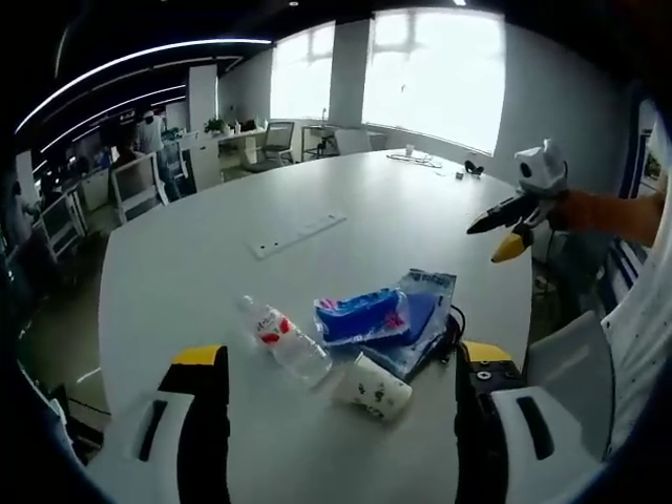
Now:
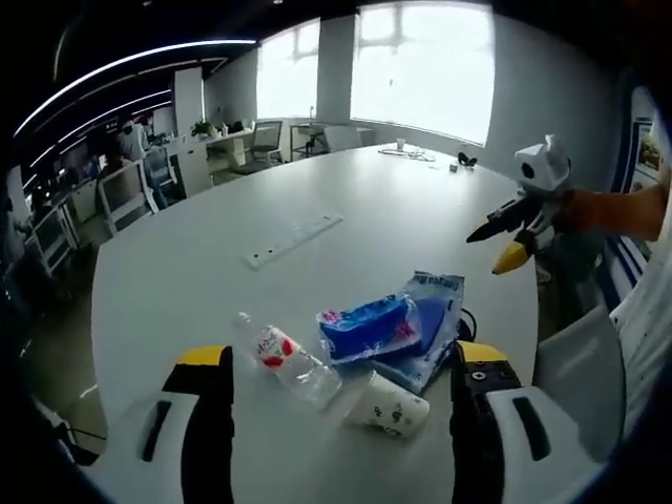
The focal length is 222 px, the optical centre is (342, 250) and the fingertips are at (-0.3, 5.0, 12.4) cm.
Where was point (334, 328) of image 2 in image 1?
[330, 313]
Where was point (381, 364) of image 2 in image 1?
[370, 349]
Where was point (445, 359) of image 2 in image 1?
[432, 350]
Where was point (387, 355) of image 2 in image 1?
[377, 341]
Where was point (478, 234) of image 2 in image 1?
[478, 227]
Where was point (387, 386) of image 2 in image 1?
[371, 367]
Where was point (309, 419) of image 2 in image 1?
[300, 397]
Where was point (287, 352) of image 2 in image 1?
[284, 330]
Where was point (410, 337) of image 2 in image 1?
[399, 327]
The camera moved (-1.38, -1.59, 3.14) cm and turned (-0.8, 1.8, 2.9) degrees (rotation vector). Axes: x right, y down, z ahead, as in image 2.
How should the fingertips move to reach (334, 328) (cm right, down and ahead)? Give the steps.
In image 1: (330, 313)
Lens distortion: too large to triangulate
Depth by eye ~ 28.4 cm
Right of the camera ~ -1.0 cm
Down from the camera ~ 10.5 cm
From the fingertips = (right, down, depth) - fingertips = (-1.0, 10.5, 28.4) - (-0.3, 5.0, 12.4) = (-0.7, 5.5, 16.0) cm
Between the fingers? no
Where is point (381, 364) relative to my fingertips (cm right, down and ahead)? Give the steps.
In image 1: (370, 349)
Lens distortion: too large to triangulate
Depth by eye ~ 25.2 cm
Right of the camera ~ 5.0 cm
Down from the camera ~ 14.6 cm
From the fingertips = (right, down, depth) - fingertips = (5.0, 14.6, 25.2) - (-0.3, 5.0, 12.4) = (5.3, 9.6, 12.8) cm
Between the fingers? no
